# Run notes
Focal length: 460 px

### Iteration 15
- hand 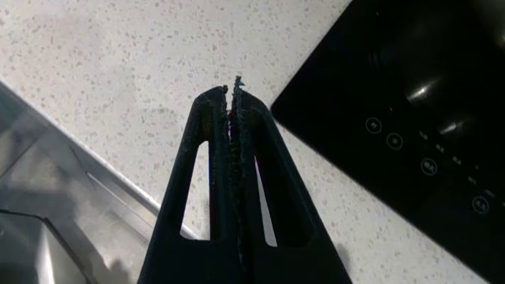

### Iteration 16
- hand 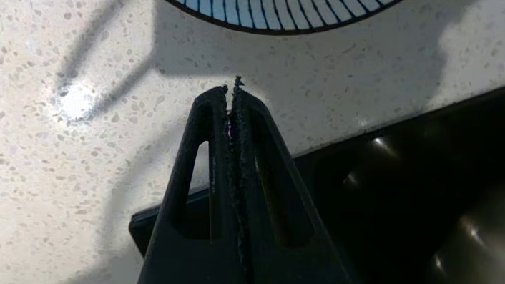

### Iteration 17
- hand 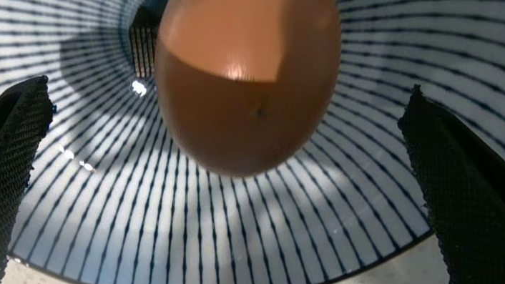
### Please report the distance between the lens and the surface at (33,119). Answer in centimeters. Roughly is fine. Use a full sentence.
Looking through the camera, the surface at (33,119) is about 11 centimeters away.

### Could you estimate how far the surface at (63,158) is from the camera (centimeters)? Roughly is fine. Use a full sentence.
From the lens, the surface at (63,158) is about 14 centimeters away.

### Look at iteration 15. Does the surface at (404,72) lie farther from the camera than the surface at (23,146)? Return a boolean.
false

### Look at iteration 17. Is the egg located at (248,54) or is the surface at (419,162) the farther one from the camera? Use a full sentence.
Ranking the egg located at (248,54) and the surface at (419,162) by depth, the farther comes out as the surface at (419,162).

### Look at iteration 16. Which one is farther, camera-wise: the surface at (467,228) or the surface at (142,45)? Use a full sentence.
Of the two, the surface at (467,228) and the surface at (142,45), the farther is the surface at (467,228).

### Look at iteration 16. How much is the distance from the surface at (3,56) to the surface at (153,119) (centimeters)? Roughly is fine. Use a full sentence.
A straight line from the surface at (3,56) to the surface at (153,119) would be 8 centimeters long.

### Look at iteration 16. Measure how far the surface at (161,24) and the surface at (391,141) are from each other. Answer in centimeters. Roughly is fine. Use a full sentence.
As the crow flies, the surface at (161,24) to the surface at (391,141) is 14 centimeters.

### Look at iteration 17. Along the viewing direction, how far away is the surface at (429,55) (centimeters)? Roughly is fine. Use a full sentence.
From where the picture was taken, the surface at (429,55) is about 14 centimeters away.

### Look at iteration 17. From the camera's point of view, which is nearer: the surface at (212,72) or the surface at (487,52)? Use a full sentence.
In the comparison between the surface at (212,72) and the surface at (487,52), the closer to the camera is the surface at (212,72).

